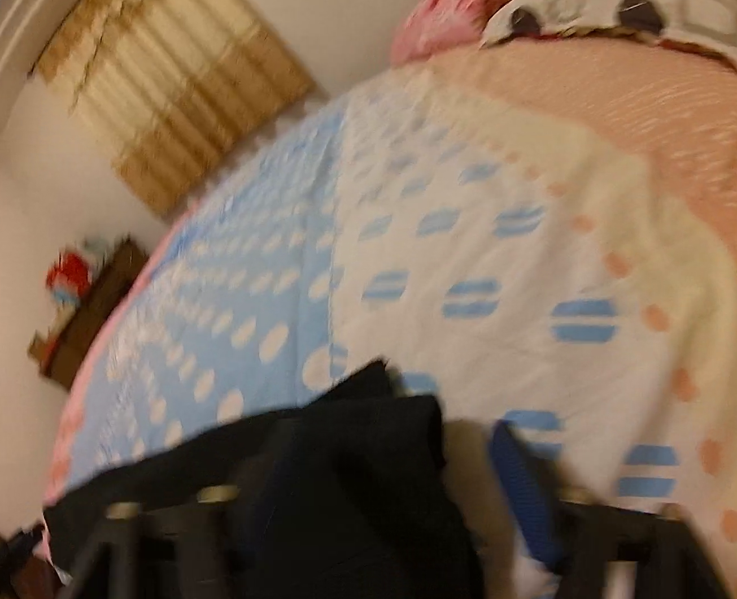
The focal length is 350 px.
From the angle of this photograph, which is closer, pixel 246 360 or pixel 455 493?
pixel 455 493

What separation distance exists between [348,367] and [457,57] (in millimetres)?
741

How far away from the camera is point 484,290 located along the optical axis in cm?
16.8

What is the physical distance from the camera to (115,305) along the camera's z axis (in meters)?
1.984

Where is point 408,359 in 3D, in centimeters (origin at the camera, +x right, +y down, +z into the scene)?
(2.0, 3.0, 16.9)

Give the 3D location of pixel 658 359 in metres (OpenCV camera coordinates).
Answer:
(0.111, 0.020, 0.097)

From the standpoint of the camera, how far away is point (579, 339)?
0.123m

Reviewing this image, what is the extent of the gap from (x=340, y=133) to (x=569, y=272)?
1.907ft

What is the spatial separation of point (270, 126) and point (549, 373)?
7.822 feet

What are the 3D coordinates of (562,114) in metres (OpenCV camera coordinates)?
(0.163, -0.167, 0.238)

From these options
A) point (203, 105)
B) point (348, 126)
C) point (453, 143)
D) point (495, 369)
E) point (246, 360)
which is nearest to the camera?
point (495, 369)

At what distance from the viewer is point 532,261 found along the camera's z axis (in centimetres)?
16.0

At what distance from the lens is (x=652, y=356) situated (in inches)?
3.90

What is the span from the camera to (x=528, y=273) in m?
0.157

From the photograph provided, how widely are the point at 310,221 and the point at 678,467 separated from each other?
1.218 feet

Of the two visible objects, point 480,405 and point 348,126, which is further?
point 348,126

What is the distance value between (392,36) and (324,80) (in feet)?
1.689

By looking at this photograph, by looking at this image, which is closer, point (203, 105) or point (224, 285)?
point (224, 285)

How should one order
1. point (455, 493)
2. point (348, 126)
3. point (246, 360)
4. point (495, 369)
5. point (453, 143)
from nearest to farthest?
point (455, 493), point (495, 369), point (246, 360), point (453, 143), point (348, 126)

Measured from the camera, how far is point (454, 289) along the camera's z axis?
0.179 m

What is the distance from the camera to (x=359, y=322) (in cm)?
20.6

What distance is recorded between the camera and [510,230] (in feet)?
0.598

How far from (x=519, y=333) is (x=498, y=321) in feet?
0.041
